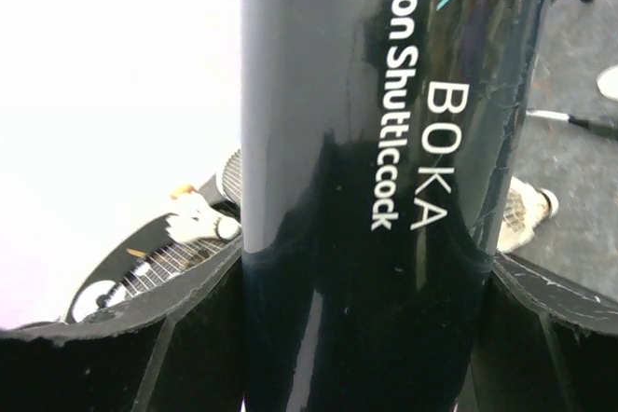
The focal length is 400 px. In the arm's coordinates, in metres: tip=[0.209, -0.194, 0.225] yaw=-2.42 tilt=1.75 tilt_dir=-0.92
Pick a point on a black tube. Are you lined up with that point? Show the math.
Black tube: pixel (371, 38)
Spot straight below the gripper: below the image
Gap right in the image ≈ 0.033 m
Gap up in the image ≈ -0.030 m, after correcting for the viewing angle (in raw pixels, the point is above the landing spot)
Image right, in the arm's axes = (cos(yaw), sin(yaw)) = (cos(-2.42), sin(-2.42)) = (-0.751, -0.661)
Image up, in the arm's axes = (-sin(yaw), cos(yaw)) = (0.661, -0.751)
Move = gap right × image right + gap up × image up = 0.033 × (-0.751, -0.661) + (-0.030) × (0.661, -0.751) = (-0.045, 0.001) m
Target = tip + move = (0.209, -0.194) + (-0.045, 0.001) = (0.164, -0.193) m
Distance to move = √((-0.045)² + 0.001²) = 0.045 m
Lined up (within 0.02 m)? 0.045 ≥ 0.02, so no
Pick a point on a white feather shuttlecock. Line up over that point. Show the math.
White feather shuttlecock: pixel (533, 204)
Spot straight below the gripper: below the image
Gap right in the image ≈ 0.089 m
Gap up in the image ≈ 0.144 m
Image right, in the arm's axes = (cos(yaw), sin(yaw)) = (cos(-2.42), sin(-2.42)) = (-0.751, -0.661)
Image up, in the arm's axes = (-sin(yaw), cos(yaw)) = (0.661, -0.751)
Move = gap right × image right + gap up × image up = 0.089 × (-0.751, -0.661) + 0.144 × (0.661, -0.751) = (0.028, -0.167) m
Target = tip + move = (0.209, -0.194) + (0.028, -0.167) = (0.237, -0.361) m
Distance to move = √(0.028² + (-0.167)²) = 0.169 m
Lined up before moving (within 0.02 m)? 0.169 ≥ 0.02, so no
